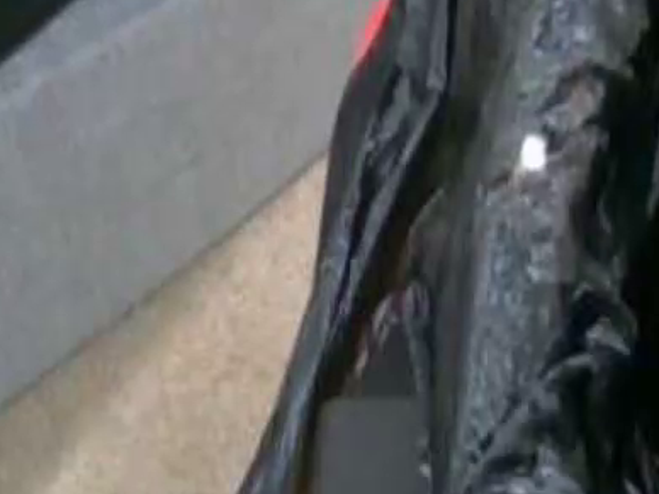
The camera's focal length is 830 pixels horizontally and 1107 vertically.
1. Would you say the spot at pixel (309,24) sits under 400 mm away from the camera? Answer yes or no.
no
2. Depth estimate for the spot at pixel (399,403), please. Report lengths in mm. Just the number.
115
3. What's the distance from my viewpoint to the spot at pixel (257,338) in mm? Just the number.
615
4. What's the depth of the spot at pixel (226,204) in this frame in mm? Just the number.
647
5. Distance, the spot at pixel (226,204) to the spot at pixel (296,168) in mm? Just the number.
77
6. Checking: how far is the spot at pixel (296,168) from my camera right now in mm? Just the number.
699
